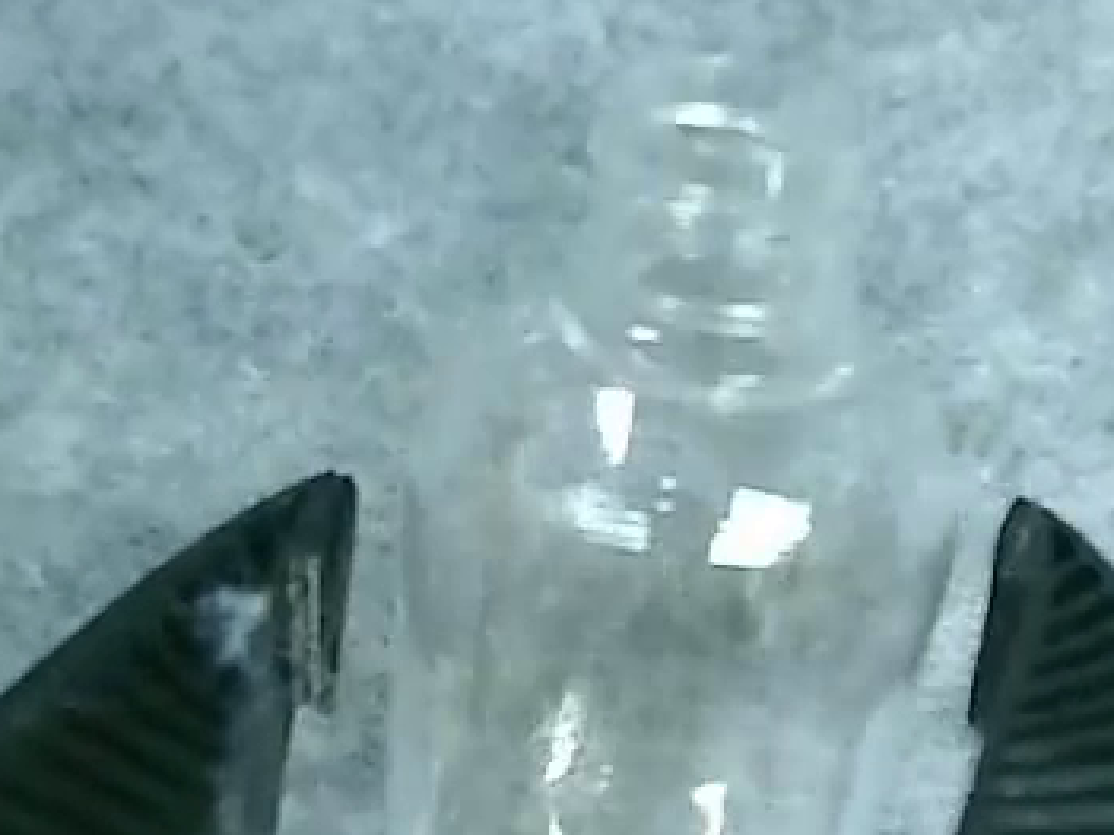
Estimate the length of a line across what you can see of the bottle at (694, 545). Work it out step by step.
Real size ≈ 4.9 cm
Edges: (406, 527), (950, 562)
Size in pixels = √((950 − 406)² + (562 − 527)²) = 545 px
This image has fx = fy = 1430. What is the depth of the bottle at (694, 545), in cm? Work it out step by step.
Depth = focal length × real size ÷ size in pixels = 1430 × 4.9 ÷ 545 = 12.9 cm
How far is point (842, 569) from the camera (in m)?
0.128
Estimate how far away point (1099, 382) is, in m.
0.125
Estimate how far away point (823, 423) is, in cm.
12.2
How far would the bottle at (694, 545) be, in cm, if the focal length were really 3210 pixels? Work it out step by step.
Depth = focal length × real size ÷ size in pixels = 3210 × 4.9 ÷ 545 = 28.9 cm
